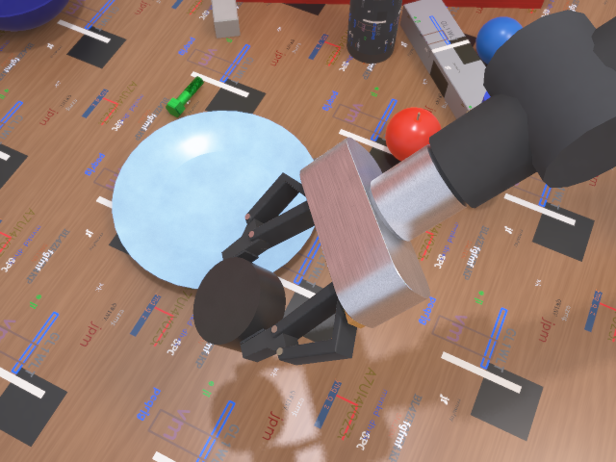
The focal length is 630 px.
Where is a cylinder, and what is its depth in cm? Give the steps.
Position in the image: (237, 302)
Edge pixels: (220, 345), (257, 265)
Size in pixels = √((257 - 220)² + (345 - 265)²) = 88 px
True size ≈ 5.6 cm
Distance from the camera = focal length · true size / size in pixels = 630 · 5.6 / 88 = 40.1 cm
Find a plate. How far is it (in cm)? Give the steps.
Position in the image: (203, 192)
Edge pixels: (131, 254), (263, 119)
Size in pixels = √((263 - 131)² + (254 - 119)²) = 189 px
True size ≈ 20.9 cm
Distance from the camera = focal length · true size / size in pixels = 630 · 20.9 / 189 = 69.7 cm
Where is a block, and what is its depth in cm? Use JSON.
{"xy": [225, 18], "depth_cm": 75.7}
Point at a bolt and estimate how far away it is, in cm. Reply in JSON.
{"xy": [184, 97], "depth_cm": 71.8}
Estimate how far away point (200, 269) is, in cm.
61.9
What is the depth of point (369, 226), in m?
0.353
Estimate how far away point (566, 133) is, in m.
0.299
